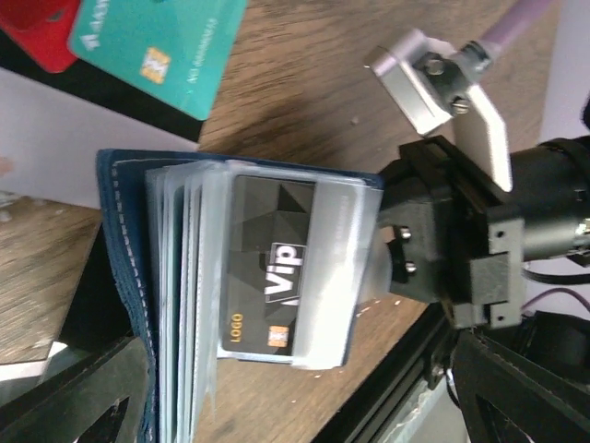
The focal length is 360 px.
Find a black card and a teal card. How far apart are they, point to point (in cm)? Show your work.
Black card: at (271, 208), depth ~ 12.5 cm
Teal card: at (167, 46), depth ~ 13.4 cm
Difference in the image plane ~ 7.3 cm
Depth difference = 13.4 - 12.5 = 0.9 cm
Straight-line distance = sqrt(difference in the image plane**2 + depth difference**2) = sqrt(7.3**2 + 0.9**2) = 7.4 cm
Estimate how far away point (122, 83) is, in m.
0.13
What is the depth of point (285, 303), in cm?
13.6
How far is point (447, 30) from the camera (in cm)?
27.8
